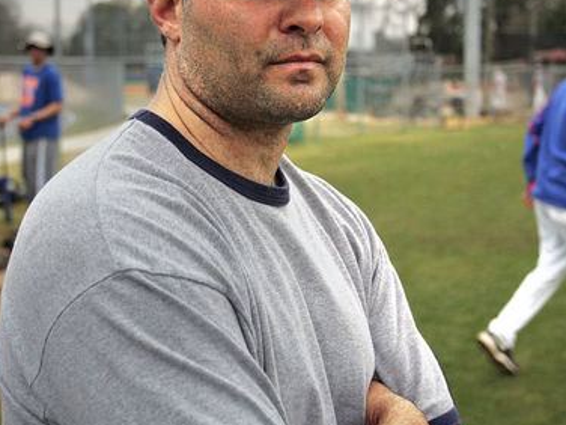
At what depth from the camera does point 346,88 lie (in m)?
31.6

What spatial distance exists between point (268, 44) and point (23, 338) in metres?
0.63

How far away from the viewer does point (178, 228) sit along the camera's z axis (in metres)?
1.38

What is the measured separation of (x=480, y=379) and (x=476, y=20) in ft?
83.4

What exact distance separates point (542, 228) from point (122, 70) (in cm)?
1165

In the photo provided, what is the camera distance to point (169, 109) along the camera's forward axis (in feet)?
5.26

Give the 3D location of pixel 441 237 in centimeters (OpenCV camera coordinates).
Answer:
(193, 30, 1088)

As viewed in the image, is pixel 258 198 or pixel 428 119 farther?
pixel 428 119

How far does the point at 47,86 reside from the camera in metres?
9.83

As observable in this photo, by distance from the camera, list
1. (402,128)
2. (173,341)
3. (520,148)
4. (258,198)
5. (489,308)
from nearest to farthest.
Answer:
(173,341) → (258,198) → (489,308) → (520,148) → (402,128)

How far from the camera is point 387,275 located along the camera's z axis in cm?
195

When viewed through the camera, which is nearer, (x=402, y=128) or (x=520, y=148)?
(x=520, y=148)

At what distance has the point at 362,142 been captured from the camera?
23729 millimetres

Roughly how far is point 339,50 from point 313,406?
642 mm

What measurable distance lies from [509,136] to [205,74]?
25.3 m

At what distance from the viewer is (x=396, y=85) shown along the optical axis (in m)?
31.8

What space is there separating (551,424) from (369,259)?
3.82m

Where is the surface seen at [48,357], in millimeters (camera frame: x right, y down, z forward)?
(-336, 208, 1280)

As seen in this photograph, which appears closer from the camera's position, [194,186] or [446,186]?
[194,186]

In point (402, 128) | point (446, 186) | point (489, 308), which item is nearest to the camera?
point (489, 308)

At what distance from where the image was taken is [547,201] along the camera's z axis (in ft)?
20.2

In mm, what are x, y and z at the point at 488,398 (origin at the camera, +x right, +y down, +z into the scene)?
(1292, 1165, 5683)

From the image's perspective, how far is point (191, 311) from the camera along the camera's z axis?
4.25 feet
